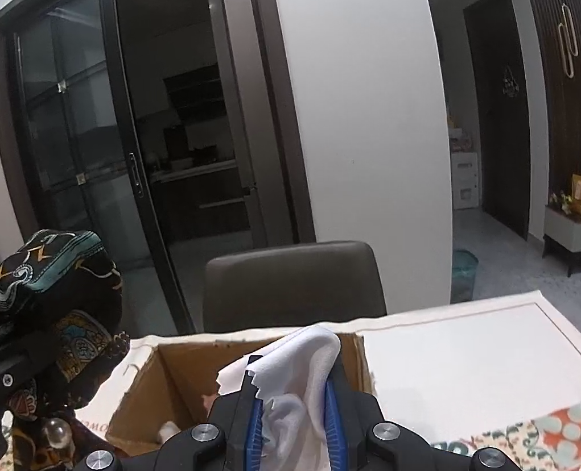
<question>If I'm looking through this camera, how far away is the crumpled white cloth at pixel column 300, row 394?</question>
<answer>10.5 cm</answer>
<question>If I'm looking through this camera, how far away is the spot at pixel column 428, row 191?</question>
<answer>135.4 cm</answer>
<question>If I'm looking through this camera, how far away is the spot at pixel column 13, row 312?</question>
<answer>10.5 cm</answer>
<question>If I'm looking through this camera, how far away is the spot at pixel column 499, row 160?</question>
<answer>277.6 cm</answer>
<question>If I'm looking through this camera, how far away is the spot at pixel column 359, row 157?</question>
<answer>133.3 cm</answer>
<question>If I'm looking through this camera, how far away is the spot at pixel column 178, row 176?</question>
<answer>338.1 cm</answer>
